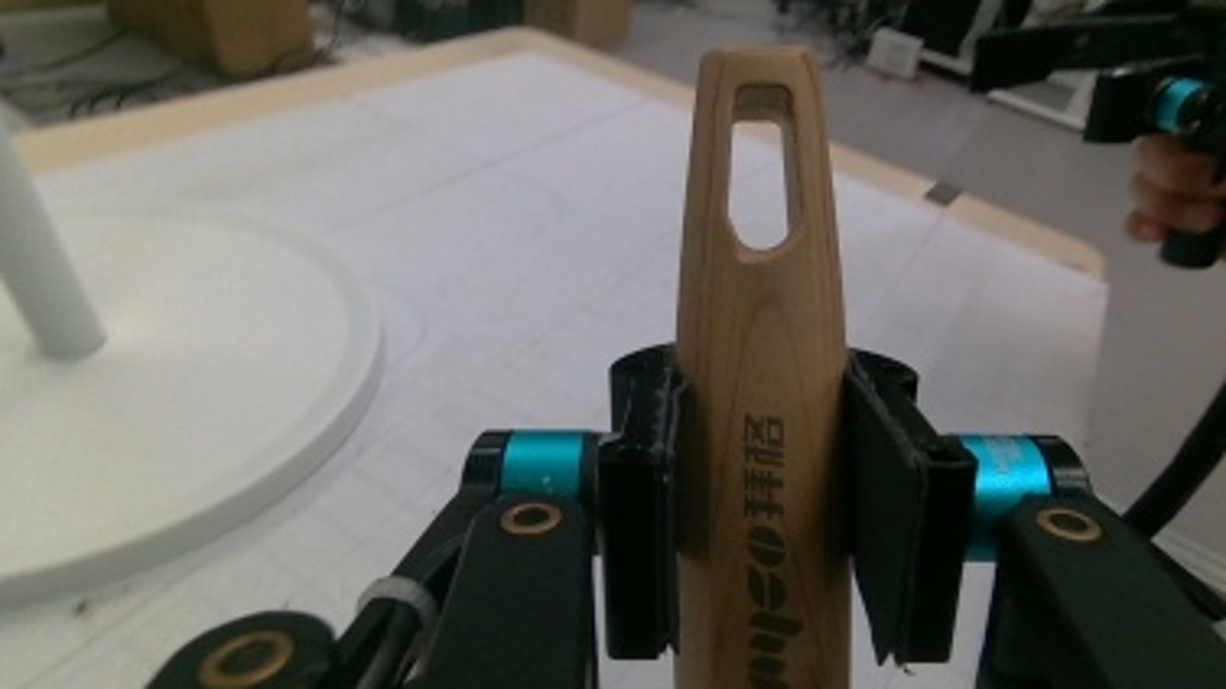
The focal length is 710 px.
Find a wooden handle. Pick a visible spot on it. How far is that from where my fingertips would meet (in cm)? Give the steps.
Where the fingertips would meet: at (754, 412), depth: about 11.2 cm
Wooden handle: at (759, 388), depth: about 7.7 cm
Ahead = object depth - fingertip depth = 7.7 - 11.2 = -3.5 cm
Right of the fingertips: about -0.3 cm
Down from the fingertips: about -0.5 cm
Straight-line distance = sqrt(ahead^2 + right^2 + down^2) = sqrt((-3.5)^2 + (-0.3)^2 + (-0.5)^2) = 3.5 cm
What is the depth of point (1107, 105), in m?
0.247
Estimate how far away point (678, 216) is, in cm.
43.0
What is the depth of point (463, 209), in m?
0.392
